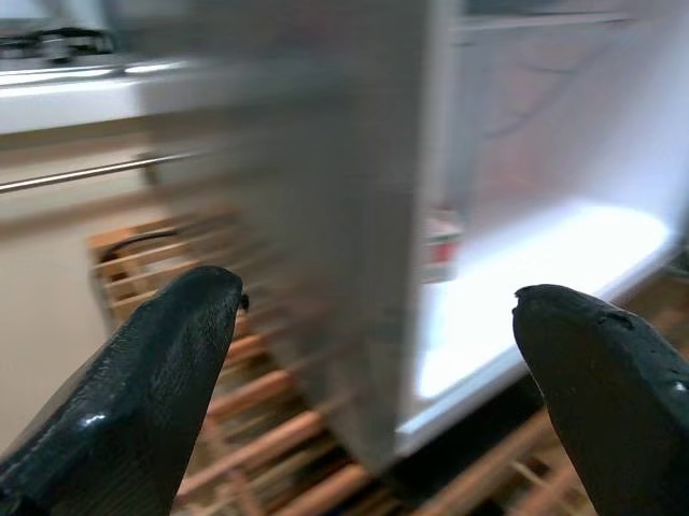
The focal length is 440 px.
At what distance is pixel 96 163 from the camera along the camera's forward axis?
0.505 metres

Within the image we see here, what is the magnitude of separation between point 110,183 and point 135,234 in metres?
0.067

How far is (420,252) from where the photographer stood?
171 mm

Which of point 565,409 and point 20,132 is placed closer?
point 565,409

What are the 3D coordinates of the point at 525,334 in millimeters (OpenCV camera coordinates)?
(40, 18, 96)

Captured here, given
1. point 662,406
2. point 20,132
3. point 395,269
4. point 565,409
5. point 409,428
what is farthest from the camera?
point 20,132

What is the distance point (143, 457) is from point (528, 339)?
0.254ft

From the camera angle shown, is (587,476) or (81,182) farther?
(81,182)

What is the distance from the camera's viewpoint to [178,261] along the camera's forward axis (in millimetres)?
474

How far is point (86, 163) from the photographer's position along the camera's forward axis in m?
0.498

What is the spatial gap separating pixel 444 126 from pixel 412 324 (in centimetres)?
8.4

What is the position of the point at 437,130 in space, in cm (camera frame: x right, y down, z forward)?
(3.2, -4.2, 15.1)

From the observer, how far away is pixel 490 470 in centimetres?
28.4

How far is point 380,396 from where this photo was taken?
0.770 ft

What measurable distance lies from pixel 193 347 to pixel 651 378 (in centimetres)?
7.1

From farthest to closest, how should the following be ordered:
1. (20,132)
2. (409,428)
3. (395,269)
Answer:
1. (20,132)
2. (409,428)
3. (395,269)

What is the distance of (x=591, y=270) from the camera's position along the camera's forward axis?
397 mm

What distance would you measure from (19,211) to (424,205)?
0.496 metres

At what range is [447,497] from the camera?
27.0 centimetres

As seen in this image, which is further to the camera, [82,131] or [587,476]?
[82,131]

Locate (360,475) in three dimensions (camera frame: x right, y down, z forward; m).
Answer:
(0.010, 0.143, 0.279)

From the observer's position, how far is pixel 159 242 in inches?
20.02

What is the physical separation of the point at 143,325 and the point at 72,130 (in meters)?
0.507
